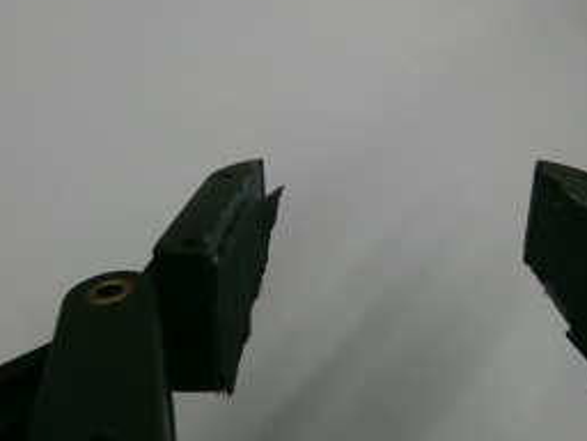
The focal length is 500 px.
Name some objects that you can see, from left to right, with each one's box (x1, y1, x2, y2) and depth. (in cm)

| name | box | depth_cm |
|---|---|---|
| small dark object | [28, 271, 174, 441] | 6.5 |
| small dark object | [147, 161, 280, 393] | 8.3 |

